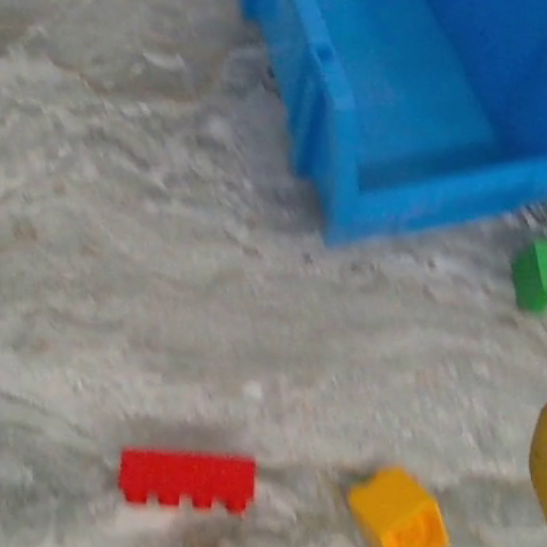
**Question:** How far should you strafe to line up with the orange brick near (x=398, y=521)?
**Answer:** 8.7 cm to the right

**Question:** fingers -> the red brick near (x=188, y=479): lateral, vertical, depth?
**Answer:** 0.9 cm to the left, 17.1 cm down, 14.3 cm forward

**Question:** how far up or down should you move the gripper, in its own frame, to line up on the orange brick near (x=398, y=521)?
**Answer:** 18.3 cm down

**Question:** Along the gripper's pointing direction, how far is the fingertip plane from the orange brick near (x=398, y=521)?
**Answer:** ~13.0 cm

